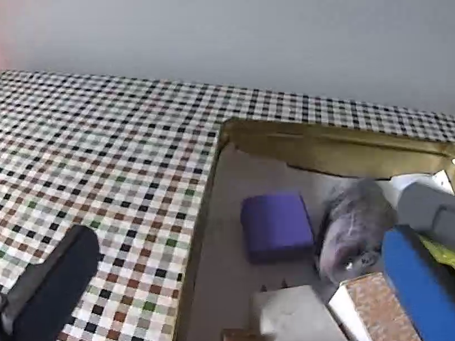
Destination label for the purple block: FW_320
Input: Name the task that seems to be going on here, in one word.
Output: Sorting
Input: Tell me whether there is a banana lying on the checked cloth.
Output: No, there is no banana lying on the checked cloth.
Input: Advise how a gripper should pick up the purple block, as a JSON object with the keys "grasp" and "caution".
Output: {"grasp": "close the jaws on two opposite sides and lift straight up", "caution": "avoid bumping the nearby items in the container"}
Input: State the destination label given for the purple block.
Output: The destination label for the purple block is FW_320.
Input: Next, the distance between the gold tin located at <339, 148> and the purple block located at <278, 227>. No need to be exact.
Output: Approximately 9 cm.
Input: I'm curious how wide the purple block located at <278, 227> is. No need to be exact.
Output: Approximately 4 cm.
